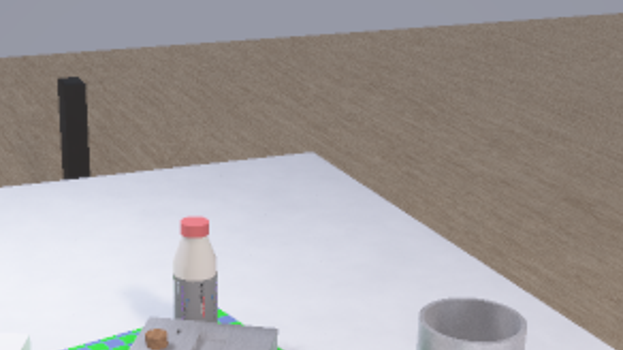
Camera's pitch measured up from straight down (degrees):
72 degrees
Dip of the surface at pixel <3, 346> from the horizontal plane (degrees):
0 degrees
